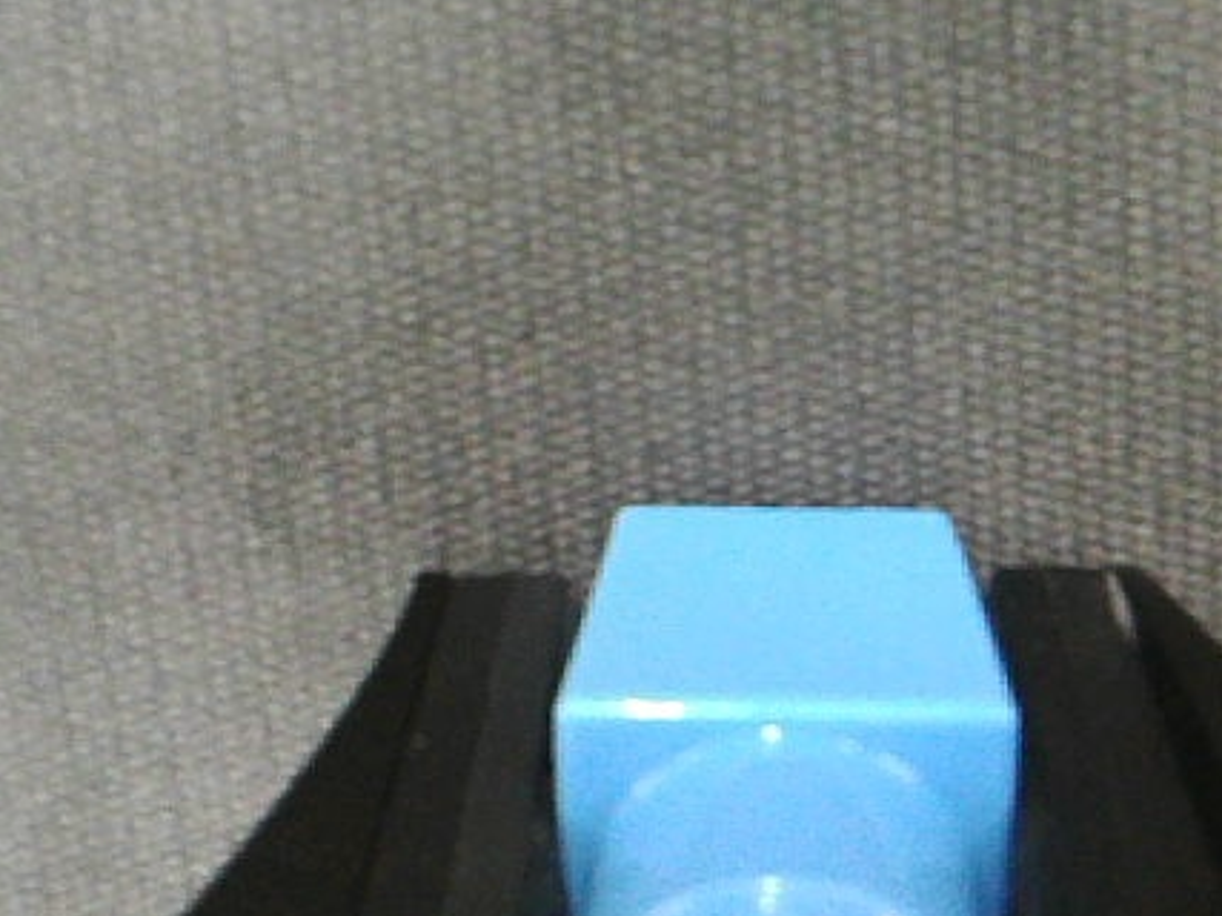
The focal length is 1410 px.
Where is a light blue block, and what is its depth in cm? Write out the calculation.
Pixel: (785, 714)
Edges: (556, 767), (1014, 767)
Size in the image = 1014 - 556 = 458 px
True size ≈ 2.8 cm
Distance from the camera = focal length × true size / size in the image = 1410 × 2.8 / 458 = 8.6 cm
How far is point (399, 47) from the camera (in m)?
0.12
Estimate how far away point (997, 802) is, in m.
0.09
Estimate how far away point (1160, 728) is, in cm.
9.2
